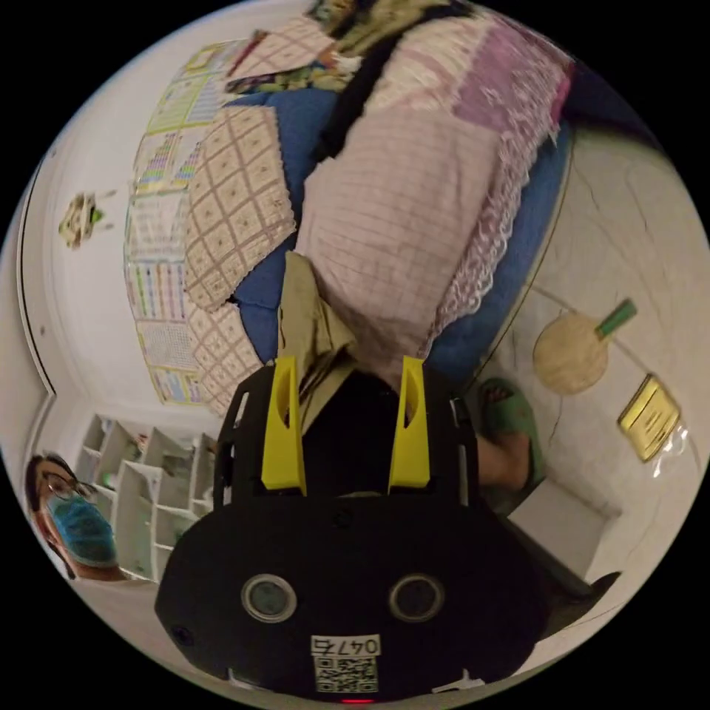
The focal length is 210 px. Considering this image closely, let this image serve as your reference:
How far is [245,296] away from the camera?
0.935 metres

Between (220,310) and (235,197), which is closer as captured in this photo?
(235,197)

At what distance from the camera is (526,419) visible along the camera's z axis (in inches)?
13.89

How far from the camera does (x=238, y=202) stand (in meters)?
0.644

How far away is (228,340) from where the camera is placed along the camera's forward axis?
1.041 meters

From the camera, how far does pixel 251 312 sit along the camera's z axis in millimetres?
1000

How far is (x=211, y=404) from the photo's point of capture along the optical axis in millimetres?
1401

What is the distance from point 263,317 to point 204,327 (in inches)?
15.94

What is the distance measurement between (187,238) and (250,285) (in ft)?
1.499

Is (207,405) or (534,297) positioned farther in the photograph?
(207,405)

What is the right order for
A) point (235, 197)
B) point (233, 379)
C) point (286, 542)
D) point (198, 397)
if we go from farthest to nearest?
point (198, 397), point (233, 379), point (235, 197), point (286, 542)

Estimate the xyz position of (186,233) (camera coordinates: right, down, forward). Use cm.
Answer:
(-85.2, -63.4, 71.7)

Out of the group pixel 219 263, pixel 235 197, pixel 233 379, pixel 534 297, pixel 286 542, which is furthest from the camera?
pixel 233 379

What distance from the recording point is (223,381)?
1.209 m

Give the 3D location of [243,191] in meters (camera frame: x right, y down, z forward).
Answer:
(-0.468, -0.699, 0.618)

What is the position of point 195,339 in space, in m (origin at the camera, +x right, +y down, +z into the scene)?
(-0.999, -0.125, 1.064)

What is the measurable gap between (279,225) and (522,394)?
0.986 metres

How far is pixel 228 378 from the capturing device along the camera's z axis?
118.1cm

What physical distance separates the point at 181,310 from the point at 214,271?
0.764 m

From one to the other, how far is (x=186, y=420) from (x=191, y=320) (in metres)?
1.444

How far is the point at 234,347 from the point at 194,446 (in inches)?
61.92

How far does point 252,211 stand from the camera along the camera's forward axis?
2.185ft

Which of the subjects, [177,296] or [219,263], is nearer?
[219,263]
